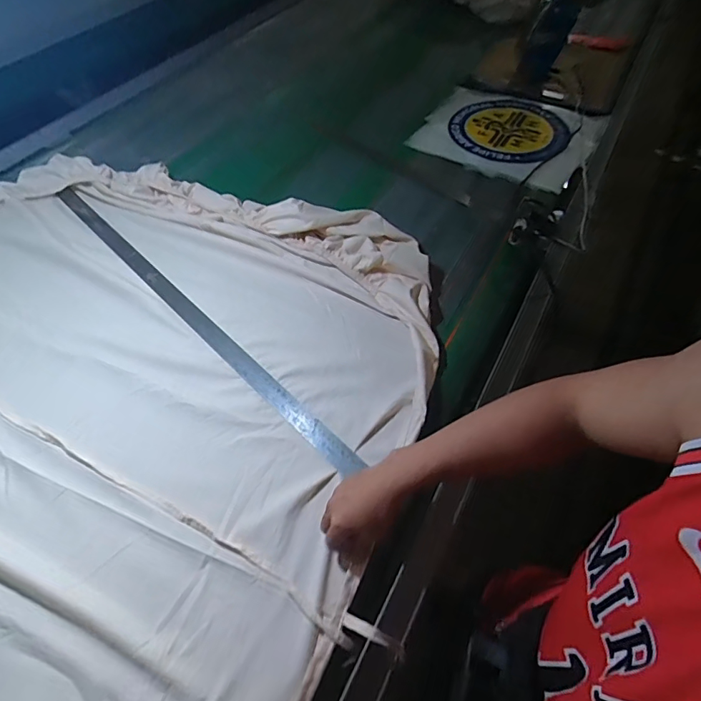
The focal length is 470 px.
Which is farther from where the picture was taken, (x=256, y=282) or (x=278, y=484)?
(x=256, y=282)

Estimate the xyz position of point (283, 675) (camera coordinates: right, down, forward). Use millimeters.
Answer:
(-74, 358, 521)

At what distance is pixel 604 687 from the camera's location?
0.986 ft

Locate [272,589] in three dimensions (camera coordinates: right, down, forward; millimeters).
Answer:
(-94, 289, 573)

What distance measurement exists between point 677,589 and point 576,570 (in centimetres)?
13.0

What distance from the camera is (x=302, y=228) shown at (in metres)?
0.889

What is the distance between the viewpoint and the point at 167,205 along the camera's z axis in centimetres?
96.8

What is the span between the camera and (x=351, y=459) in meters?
0.671

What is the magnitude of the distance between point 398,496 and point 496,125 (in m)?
1.019

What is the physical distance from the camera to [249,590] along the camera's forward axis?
1.876ft

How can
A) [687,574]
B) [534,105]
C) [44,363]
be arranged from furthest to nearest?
[534,105] → [44,363] → [687,574]

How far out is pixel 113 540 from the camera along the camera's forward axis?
608 mm

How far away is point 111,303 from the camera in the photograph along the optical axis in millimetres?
853

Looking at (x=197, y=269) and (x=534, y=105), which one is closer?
(x=197, y=269)

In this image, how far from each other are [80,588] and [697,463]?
644mm

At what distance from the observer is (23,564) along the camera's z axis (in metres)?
0.588

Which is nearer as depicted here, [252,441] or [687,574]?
[687,574]

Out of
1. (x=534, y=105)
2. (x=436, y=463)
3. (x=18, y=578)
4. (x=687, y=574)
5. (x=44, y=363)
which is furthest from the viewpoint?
(x=534, y=105)

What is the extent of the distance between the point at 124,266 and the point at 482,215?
2.396ft

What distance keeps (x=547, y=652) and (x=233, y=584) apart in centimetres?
35.6

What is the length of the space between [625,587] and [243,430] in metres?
0.516

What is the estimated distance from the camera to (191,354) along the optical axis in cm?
78.5

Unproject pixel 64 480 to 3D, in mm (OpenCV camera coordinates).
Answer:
(-397, 180, 656)
